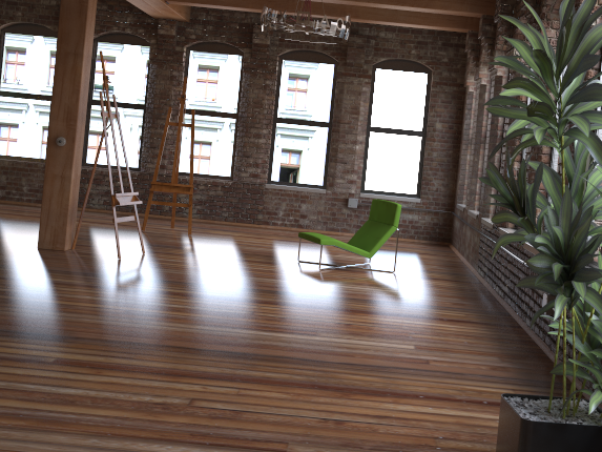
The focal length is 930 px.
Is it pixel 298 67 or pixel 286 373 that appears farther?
pixel 298 67

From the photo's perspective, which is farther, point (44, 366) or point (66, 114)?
point (66, 114)

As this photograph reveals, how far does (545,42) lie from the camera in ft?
12.2

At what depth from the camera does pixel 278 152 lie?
14.8 m

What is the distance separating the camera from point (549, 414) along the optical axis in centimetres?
405

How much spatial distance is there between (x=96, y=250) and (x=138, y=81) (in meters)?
5.26

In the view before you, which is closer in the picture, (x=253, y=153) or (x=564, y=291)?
(x=564, y=291)

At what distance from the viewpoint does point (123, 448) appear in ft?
13.3

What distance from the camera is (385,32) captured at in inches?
563

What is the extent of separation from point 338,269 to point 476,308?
2.26m

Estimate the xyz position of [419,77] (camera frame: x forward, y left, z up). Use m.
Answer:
(14.54, -1.88, 2.35)

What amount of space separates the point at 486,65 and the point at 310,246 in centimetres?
341

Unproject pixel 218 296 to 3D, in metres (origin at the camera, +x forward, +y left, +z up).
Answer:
(7.99, 0.69, -0.59)

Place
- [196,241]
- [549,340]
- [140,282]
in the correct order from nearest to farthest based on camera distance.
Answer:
[549,340]
[140,282]
[196,241]

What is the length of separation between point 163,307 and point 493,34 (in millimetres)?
5756

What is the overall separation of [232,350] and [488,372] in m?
1.64

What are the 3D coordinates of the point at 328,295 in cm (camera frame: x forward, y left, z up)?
(854, -25, -63)

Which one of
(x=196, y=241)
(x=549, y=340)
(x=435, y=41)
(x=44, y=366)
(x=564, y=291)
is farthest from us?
(x=435, y=41)

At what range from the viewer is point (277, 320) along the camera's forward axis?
7.19m

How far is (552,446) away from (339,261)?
745cm

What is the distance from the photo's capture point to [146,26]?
47.7 ft

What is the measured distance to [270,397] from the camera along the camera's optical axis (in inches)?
197

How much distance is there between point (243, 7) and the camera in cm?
1257
